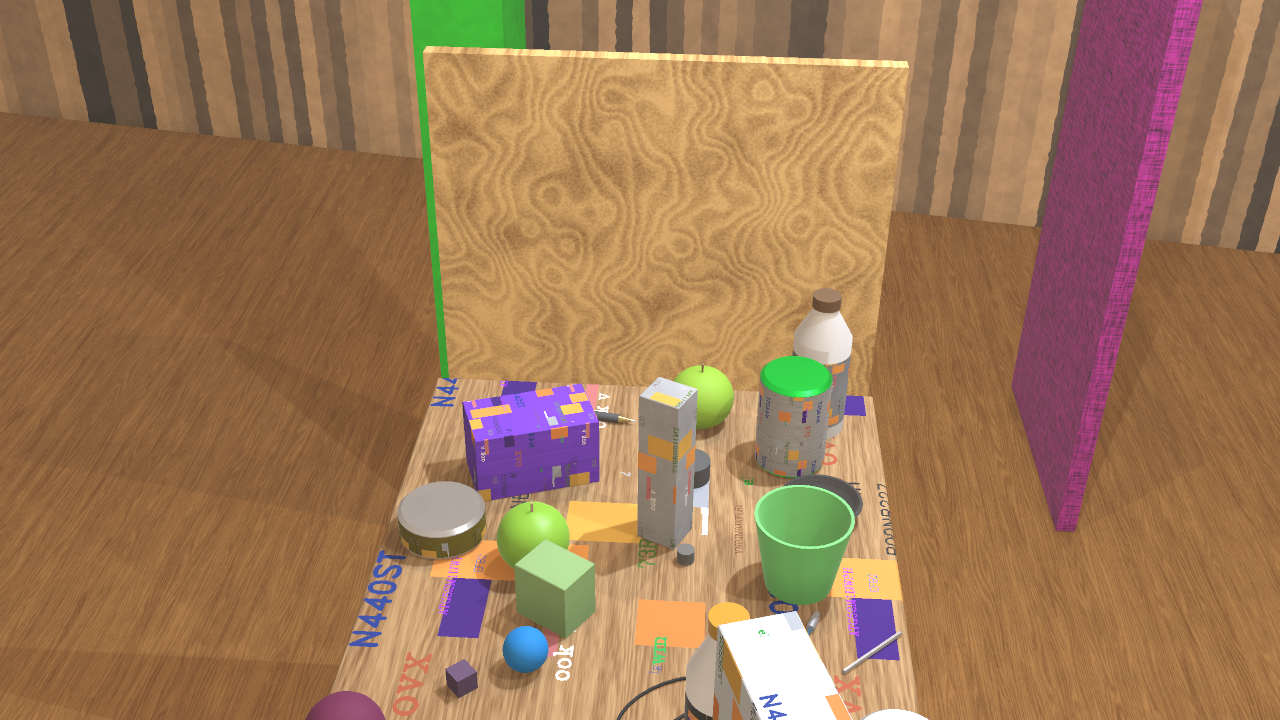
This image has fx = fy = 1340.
1. how far away is the cap @ column 685, row 554 from the camera in this shot
(Unit: m) Tell me briefly.
Depth: 1.28 meters.
2. What's the camera's distance to the block @ column 555, row 588 (m)? Tell me briefly.
Maybe 1.18 meters.
3. The can @ column 792, row 416 — depth (m)? Answer in a sentence.
I'd say 1.36 meters.
4. which is nearer, the surface at column 584, row 376 or the surface at column 757, row 438
Answer in a sentence.
The surface at column 757, row 438 is in front.
5. For the log: distance between the can @ column 792, row 416 and the cap @ column 685, row 554 (m)? Tell me briefly.
Roughly 0.19 meters.
